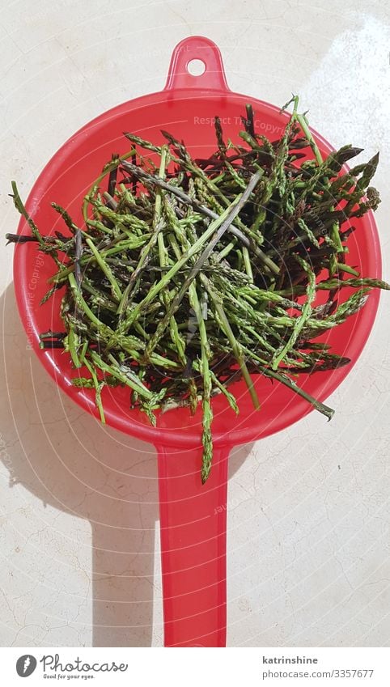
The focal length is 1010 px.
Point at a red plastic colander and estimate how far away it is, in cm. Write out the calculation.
Position in the image: (179, 430)
Endpoints: (174, 51), (213, 643)
Size in the image = sqrt((213 - 174)**2 + (643 - 51)**2) = 593 px
Real size ~ 37.2 cm
Distance = focal length * real size / size in the image = 1010 * 37.2 / 593 = 63.4 cm
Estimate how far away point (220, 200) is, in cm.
60.7
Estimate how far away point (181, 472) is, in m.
0.63
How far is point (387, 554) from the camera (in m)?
0.72
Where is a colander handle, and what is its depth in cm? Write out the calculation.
Position in the image: (192, 547)
Endpoints: (189, 450), (196, 646)
Size in the image = sqrt((196 - 189)**2 + (646 - 450)**2) = 196 px
Real size ~ 12.2 cm
Distance = focal length * real size / size in the image = 1010 * 12.2 / 196 = 62.9 cm
